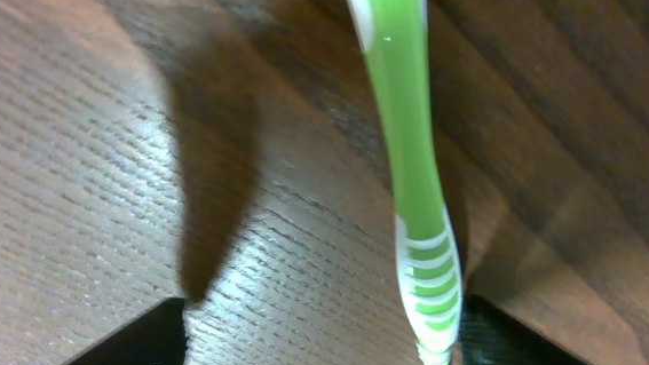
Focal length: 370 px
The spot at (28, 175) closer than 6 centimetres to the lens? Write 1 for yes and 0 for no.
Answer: 0
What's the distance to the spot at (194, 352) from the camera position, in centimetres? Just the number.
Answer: 10.8
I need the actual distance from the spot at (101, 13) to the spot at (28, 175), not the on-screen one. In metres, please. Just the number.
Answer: 0.042
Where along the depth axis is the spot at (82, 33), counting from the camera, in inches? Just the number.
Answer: 2.7
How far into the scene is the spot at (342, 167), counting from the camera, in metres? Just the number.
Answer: 0.080
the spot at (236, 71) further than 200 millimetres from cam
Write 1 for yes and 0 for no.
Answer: 0
